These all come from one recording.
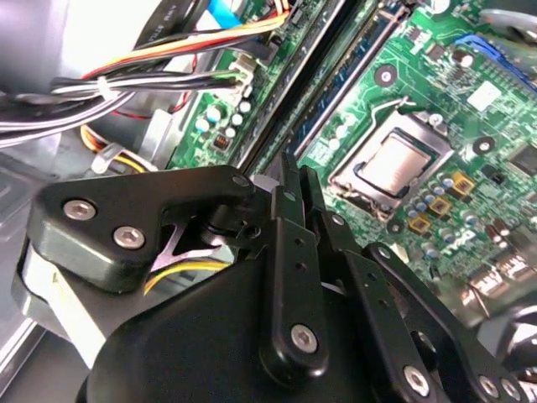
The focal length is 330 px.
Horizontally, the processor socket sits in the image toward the right.
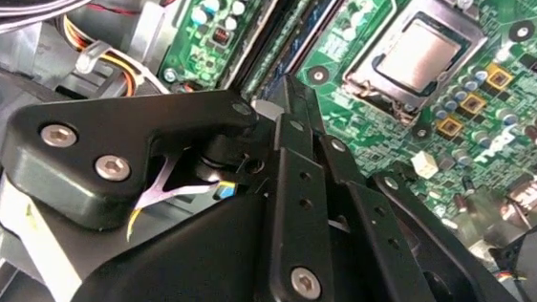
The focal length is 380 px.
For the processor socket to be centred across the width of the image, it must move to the left.
